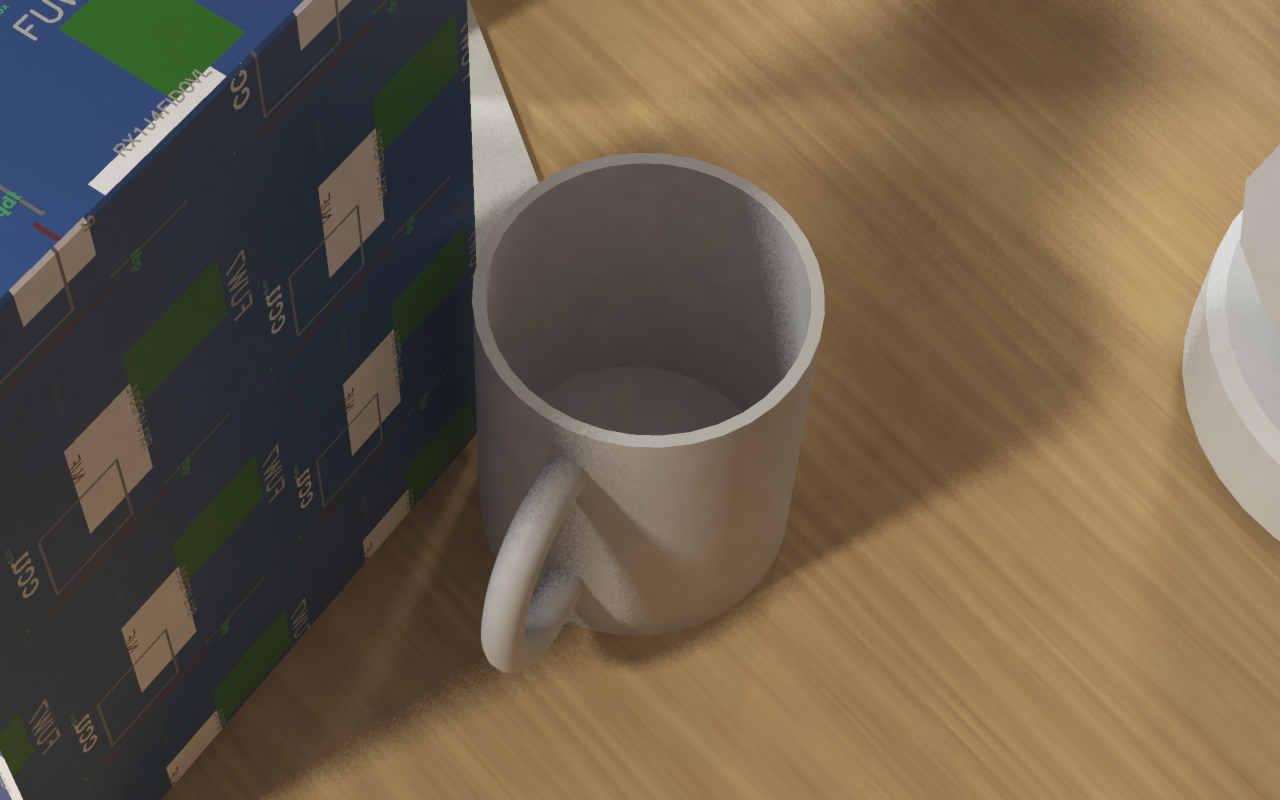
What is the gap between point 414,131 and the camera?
510 mm

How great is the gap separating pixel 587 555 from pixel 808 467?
0.083m

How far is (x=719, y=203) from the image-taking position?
1.910 ft

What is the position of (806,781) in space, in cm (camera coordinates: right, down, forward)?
(4.0, 9.1, 59.8)

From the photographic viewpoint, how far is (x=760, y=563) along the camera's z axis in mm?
615

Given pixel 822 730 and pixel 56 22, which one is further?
pixel 822 730

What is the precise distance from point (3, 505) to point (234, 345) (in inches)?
2.54

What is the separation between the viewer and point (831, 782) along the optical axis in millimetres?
598

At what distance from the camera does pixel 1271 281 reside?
0.586 metres

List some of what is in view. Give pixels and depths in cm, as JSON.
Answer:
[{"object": "mug", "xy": [637, 349], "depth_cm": 64.4}]

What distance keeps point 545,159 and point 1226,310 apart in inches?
7.45

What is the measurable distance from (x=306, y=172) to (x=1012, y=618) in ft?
0.769

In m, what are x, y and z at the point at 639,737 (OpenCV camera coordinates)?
(0.000, 0.081, 0.602)

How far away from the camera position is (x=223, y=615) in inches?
22.01

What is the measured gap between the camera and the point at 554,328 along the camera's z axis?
24.54 inches

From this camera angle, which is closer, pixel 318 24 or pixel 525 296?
pixel 318 24

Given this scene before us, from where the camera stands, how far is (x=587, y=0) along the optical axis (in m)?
0.720

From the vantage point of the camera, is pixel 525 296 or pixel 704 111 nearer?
pixel 525 296
